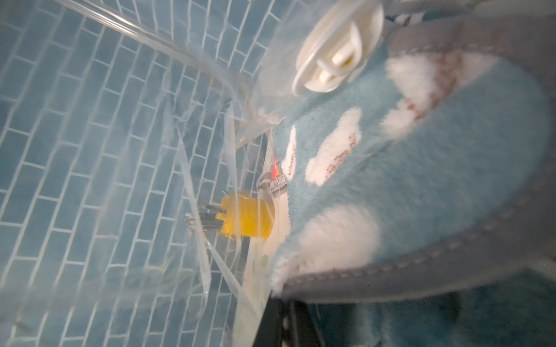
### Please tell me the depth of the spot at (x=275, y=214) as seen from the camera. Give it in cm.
I'd say 47.0 cm.

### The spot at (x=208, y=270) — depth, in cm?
Around 59.1 cm.

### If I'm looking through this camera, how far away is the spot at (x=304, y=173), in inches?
The camera is 7.1 in from the spot at (x=304, y=173).

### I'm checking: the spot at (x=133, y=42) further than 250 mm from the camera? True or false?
True

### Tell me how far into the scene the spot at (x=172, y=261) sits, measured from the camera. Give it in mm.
I'd say 548 mm.

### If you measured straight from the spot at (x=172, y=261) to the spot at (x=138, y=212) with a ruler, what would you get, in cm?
Approximately 15.4 cm.

